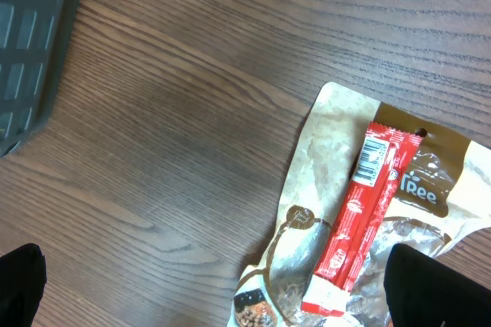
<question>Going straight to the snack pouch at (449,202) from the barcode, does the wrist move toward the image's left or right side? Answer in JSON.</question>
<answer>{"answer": "right"}</answer>
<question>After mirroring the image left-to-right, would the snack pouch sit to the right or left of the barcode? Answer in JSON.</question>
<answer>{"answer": "left"}</answer>
